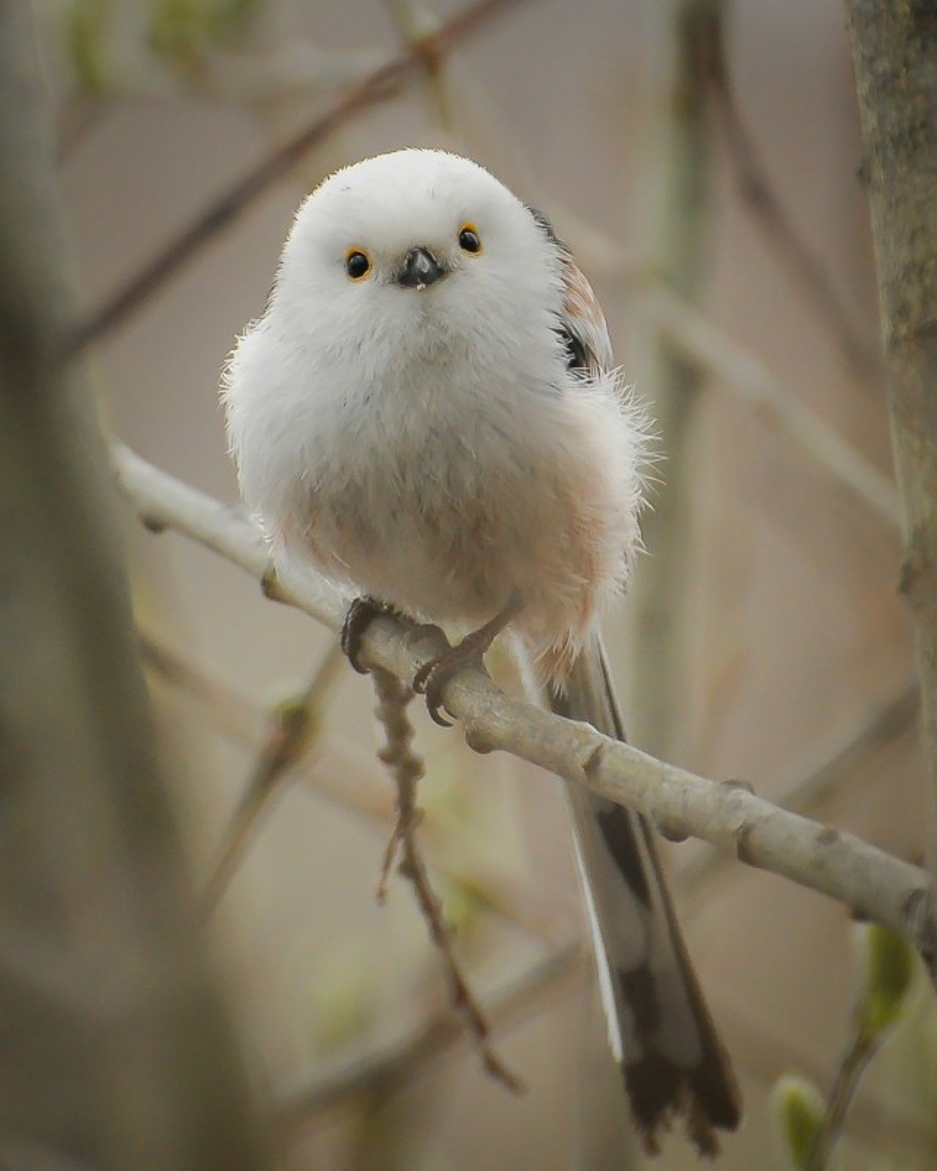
The span of the bird at (478, 514) from edge to edge is 4.7 centimetres.
The actual length of the twig at (416, 864) is close to 4.9 centimetres.
